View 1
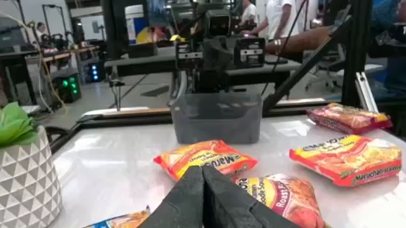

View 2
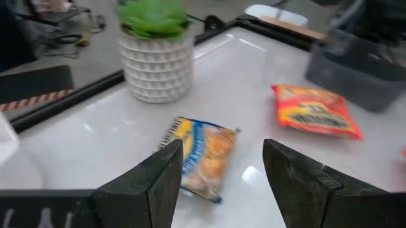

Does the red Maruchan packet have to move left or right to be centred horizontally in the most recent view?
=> left
